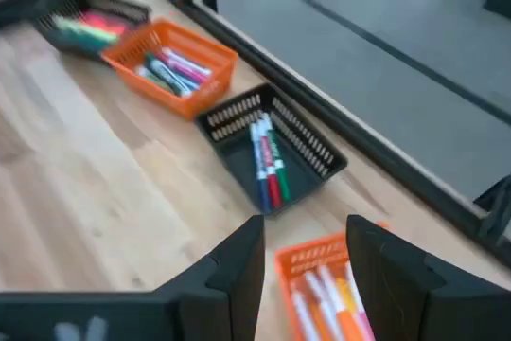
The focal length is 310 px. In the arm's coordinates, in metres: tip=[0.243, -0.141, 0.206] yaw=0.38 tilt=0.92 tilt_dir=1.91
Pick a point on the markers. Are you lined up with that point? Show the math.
Markers: pixel (268, 166)
Spot straight below the gripper: (272, 312)
Gap right in the picture ~ -0.009 m
Gap up in the picture ~ 0.163 m
Picture right, in the arm's axes = (cos(yaw), sin(yaw)) = (cos(0.38), sin(0.38)) = (0.929, 0.371)
Picture up, in the arm's axes = (-sin(yaw), cos(yaw)) = (-0.371, 0.929)
Move = gap right * picture right + gap up * picture up = -0.009 * (0.929, 0.371) + 0.163 * (-0.371, 0.929) = (-0.069, 0.148) m
Goal = tip + move = (0.243, -0.141) + (-0.069, 0.148) = (0.174, 0.007) m
Length of the move = sqrt((-0.069)**2 + 0.148**2) = 0.163 m
Lined up (within 0.02 m)? 0.163 >= 0.02, so no
